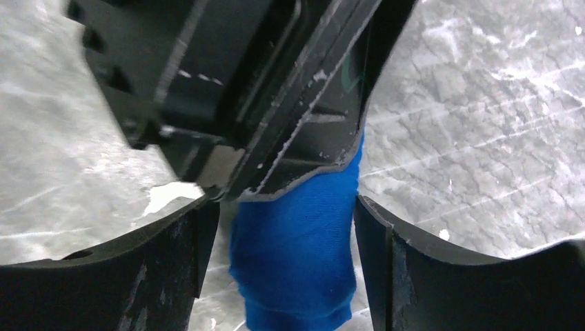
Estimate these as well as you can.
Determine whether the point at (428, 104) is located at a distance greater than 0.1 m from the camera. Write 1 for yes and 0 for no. 1
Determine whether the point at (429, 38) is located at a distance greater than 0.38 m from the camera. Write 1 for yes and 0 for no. 0
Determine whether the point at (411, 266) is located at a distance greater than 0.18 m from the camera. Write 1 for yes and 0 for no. 0
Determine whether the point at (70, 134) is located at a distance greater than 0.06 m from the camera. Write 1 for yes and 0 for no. 1
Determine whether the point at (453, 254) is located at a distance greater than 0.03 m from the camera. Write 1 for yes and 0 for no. 1
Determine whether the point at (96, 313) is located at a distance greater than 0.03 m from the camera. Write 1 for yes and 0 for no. 1
